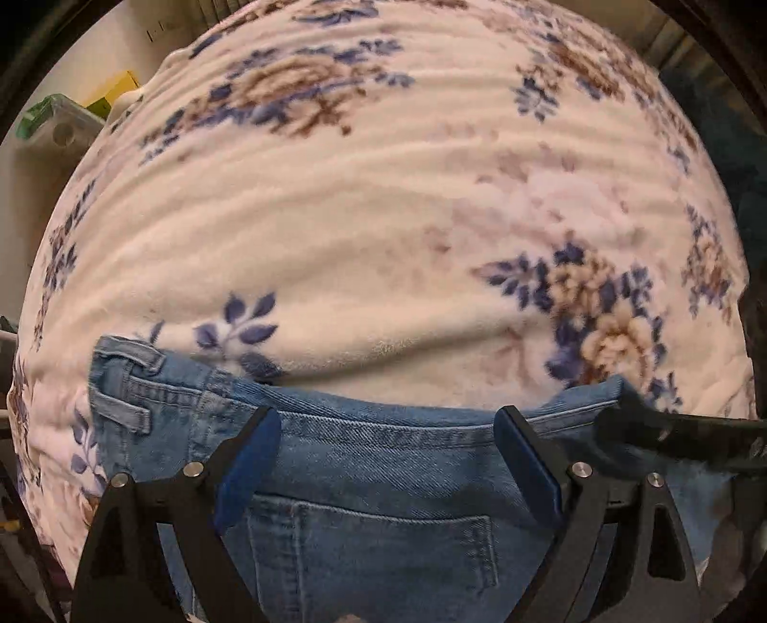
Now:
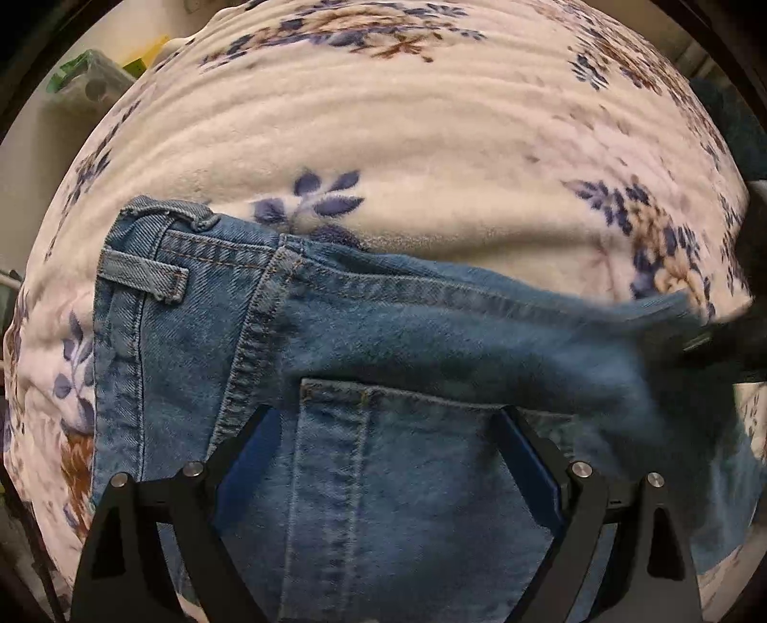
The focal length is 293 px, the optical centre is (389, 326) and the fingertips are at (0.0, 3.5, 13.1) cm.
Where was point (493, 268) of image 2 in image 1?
[390, 390]
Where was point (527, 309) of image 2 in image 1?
[419, 436]
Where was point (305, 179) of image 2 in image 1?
[232, 305]
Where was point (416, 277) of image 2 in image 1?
[317, 415]
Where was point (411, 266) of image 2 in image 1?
[313, 404]
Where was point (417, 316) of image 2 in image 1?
[319, 450]
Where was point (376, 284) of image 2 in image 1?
[285, 420]
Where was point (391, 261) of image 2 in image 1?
[297, 399]
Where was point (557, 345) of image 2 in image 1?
[452, 466]
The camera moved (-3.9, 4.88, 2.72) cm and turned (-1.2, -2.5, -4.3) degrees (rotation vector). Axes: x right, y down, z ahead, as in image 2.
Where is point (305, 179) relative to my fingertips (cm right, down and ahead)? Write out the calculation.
In image 1: (232, 305)
Lens distortion: too large to triangulate
Depth by eye ≈ 12.2 cm
Right of the camera ≈ -3.9 cm
Down from the camera ≈ -6.9 cm
From the fingertips = (right, down, depth) − fingertips = (-3.9, -6.9, 12.2) − (0.0, 3.5, 13.1) = (-3.9, -10.4, -0.9) cm
Would the fingertips close on that exact spot? no
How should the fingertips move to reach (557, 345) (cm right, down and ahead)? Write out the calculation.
In image 1: (452, 466)
Lens distortion: too large to triangulate
Depth by eye ≈ 11.3 cm
Right of the camera ≈ 7.4 cm
Down from the camera ≈ 0.8 cm
From the fingertips = (right, down, depth) − fingertips = (7.4, 0.8, 11.3) − (0.0, 3.5, 13.1) = (7.4, -2.7, -1.8) cm
Would the fingertips close on that exact spot? no
